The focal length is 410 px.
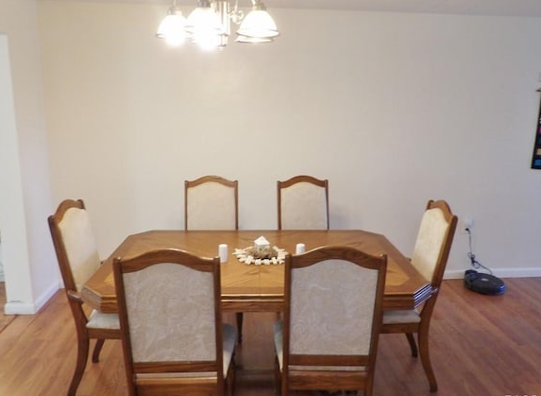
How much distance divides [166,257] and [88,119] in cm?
230

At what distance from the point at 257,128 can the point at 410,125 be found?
132cm

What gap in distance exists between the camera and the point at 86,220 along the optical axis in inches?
95.6

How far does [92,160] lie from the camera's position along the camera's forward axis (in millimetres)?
3422

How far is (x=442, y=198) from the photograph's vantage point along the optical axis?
12.1ft

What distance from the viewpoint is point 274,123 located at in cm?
346

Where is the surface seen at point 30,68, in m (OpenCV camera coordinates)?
(-1.78, -0.96, 3.08)

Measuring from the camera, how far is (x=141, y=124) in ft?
11.1

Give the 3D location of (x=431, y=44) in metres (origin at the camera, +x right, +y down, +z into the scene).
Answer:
(1.34, -1.28, 3.42)

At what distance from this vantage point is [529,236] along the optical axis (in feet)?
12.6

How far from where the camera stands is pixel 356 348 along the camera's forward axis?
1.72m

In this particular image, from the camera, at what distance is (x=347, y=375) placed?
5.82 feet

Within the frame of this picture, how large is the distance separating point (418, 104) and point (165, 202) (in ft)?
7.61

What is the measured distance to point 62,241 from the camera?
2102 millimetres

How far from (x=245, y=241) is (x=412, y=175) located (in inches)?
71.1

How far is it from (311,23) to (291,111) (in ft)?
2.36

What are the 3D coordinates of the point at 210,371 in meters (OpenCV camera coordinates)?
(-0.25, 0.72, 1.73)

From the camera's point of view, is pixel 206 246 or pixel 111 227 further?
pixel 111 227

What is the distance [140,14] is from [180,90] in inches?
25.1

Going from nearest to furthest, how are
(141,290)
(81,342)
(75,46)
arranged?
(141,290), (81,342), (75,46)

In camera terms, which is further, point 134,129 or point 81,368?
point 134,129

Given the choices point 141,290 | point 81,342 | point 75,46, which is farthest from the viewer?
point 75,46

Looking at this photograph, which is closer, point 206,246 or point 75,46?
point 206,246
